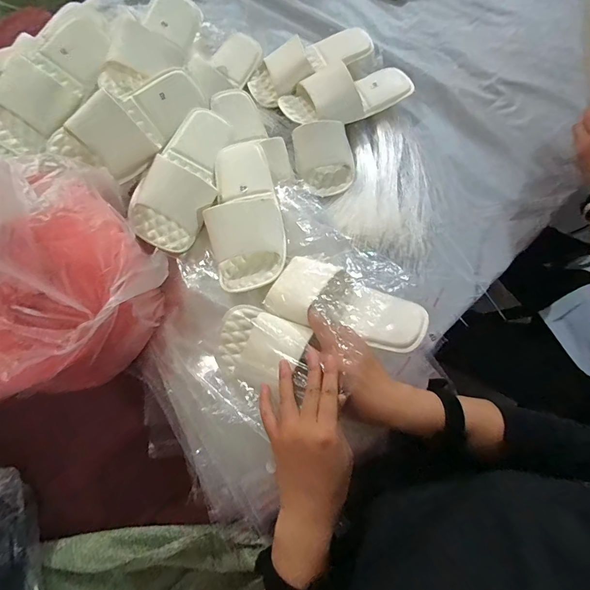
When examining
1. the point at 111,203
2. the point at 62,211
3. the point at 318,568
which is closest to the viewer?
the point at 318,568

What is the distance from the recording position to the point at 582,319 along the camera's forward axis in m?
0.580

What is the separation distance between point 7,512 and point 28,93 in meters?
0.521

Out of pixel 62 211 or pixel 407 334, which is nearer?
pixel 62 211

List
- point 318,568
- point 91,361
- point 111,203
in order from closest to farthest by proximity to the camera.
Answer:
point 318,568, point 91,361, point 111,203

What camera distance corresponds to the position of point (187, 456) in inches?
17.12

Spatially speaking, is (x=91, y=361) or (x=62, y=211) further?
(x=91, y=361)

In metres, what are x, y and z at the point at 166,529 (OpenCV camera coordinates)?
(-0.156, 0.286, 0.426)

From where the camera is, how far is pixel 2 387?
366 millimetres

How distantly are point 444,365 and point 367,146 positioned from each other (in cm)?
44.4

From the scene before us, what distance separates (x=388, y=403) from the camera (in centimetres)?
37.3

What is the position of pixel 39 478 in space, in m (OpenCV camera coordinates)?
(-0.330, 0.237, 0.450)

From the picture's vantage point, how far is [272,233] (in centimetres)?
47.5

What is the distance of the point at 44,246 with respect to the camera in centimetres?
35.1

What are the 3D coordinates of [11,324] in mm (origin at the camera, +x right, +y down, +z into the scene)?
(-317, 33, 391)

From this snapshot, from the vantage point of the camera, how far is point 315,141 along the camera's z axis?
1.862 feet

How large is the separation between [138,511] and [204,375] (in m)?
0.187

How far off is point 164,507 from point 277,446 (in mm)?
216

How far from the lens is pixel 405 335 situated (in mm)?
408

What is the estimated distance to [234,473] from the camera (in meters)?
0.423

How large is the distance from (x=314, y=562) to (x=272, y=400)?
0.143 m

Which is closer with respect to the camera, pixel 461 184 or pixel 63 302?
pixel 63 302

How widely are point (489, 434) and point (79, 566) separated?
474 millimetres
